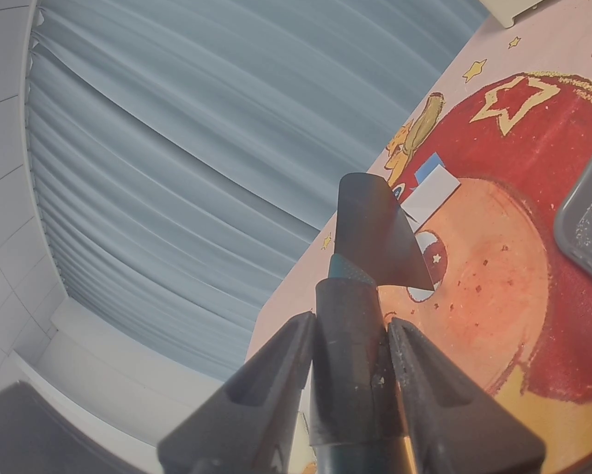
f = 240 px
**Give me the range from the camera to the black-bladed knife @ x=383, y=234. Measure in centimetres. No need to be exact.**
14 cm.

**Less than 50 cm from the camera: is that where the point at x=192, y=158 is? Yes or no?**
No.

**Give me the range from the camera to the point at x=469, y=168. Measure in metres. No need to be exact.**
0.17 m.

